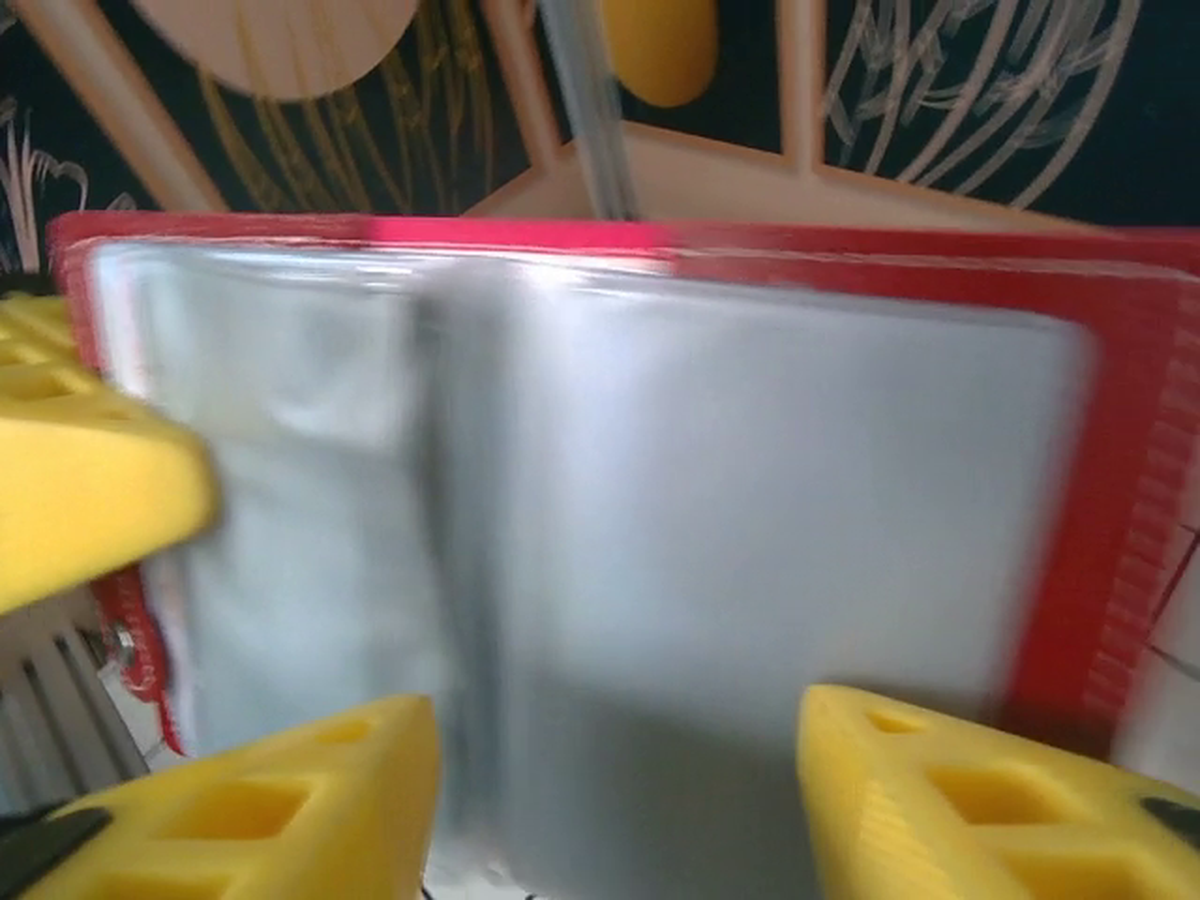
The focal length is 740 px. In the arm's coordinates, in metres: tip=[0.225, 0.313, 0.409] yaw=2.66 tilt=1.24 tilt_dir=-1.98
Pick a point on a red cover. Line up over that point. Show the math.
Red cover: pixel (1127, 289)
Where the gripper would land: (618, 736)
Gap right in the image ~ 0.057 m
Gap up in the image ~ 0.016 m
Image right, in the arm's axes = (cos(yaw), sin(yaw)) = (cos(2.66), sin(2.66)) = (-0.886, 0.463)
Image up, in the arm's axes = (-sin(yaw), cos(yaw)) = (-0.463, -0.886)
Move = gap right * image right + gap up * image up = 0.057 * (-0.886, 0.463) + 0.016 * (-0.463, -0.886) = (-0.058, 0.012) m
New position = tip + move = (0.225, 0.313) + (-0.058, 0.012) = (0.167, 0.325) m
Length of the move = sqrt((-0.058)**2 + 0.012**2) = 0.059 m
Lined up before moving (within 0.02 m)? 0.059 >= 0.02, so no
